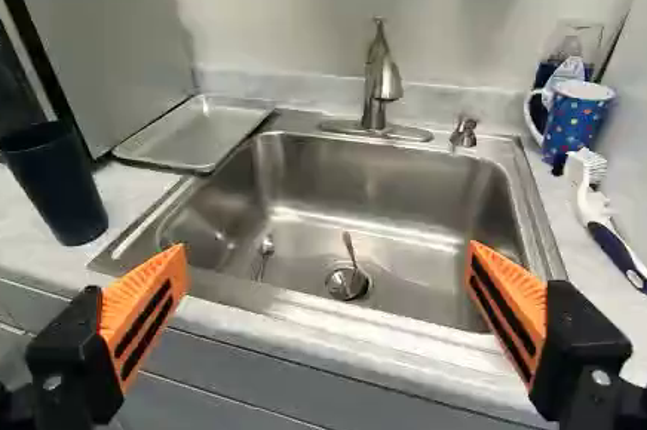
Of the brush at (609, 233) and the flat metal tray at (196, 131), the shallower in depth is the brush.
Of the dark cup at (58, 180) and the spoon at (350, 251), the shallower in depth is the dark cup.
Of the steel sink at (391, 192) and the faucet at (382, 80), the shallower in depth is the faucet.
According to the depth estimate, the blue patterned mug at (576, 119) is 23.6 inches from the camera.
